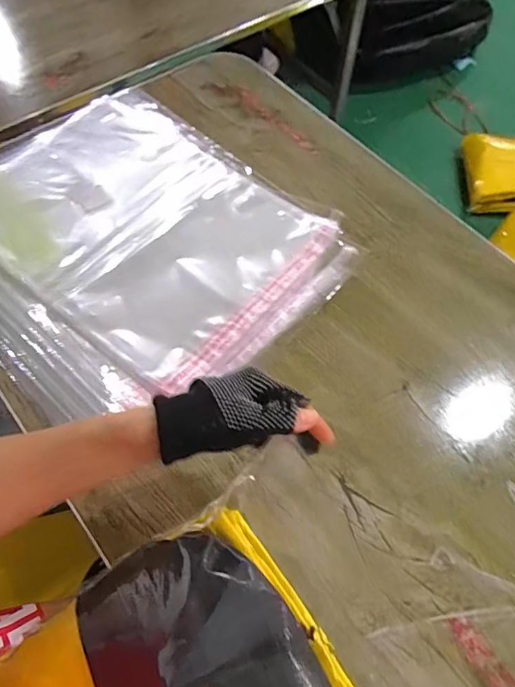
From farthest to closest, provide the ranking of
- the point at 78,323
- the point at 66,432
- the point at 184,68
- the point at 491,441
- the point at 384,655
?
the point at 184,68 > the point at 78,323 > the point at 491,441 > the point at 384,655 > the point at 66,432

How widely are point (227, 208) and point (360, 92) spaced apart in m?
1.163

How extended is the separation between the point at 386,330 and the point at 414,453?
15.3 centimetres

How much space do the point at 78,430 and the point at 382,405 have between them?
1.052 feet

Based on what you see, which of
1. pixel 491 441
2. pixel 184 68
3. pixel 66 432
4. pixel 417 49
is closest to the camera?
pixel 66 432

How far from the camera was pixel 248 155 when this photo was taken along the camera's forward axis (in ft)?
2.417

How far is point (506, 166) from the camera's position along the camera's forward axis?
52.70 inches

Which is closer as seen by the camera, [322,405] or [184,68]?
[322,405]

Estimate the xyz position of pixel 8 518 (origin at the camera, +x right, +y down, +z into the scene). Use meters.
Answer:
(-0.188, 0.134, 0.338)

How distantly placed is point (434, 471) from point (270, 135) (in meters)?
0.546

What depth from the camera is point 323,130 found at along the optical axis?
2.487 feet

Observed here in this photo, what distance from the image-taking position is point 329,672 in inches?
12.85

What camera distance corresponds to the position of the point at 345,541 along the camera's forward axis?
0.432m

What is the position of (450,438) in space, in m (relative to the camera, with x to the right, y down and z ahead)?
(0.202, 0.104, 0.491)

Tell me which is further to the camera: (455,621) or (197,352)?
(197,352)

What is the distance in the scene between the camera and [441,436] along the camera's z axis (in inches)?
19.38

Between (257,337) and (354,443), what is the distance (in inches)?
6.35

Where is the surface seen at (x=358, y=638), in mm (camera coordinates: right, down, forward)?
(89, 260, 383)

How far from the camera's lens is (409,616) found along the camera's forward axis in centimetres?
39.6

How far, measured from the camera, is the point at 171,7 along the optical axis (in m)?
1.024

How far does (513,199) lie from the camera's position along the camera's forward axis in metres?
1.278

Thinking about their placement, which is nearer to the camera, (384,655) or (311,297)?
(384,655)

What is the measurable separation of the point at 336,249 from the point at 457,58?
141.4cm
